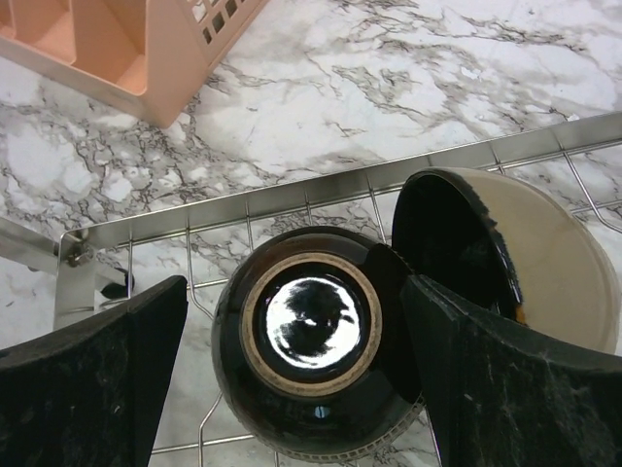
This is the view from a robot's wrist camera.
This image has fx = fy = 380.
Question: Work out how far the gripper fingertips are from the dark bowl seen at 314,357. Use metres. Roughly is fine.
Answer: Roughly 0.03 m.

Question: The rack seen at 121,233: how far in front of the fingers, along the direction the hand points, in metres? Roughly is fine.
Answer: Roughly 0.06 m.

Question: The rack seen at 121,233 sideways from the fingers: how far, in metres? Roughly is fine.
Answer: Left 0.10 m.

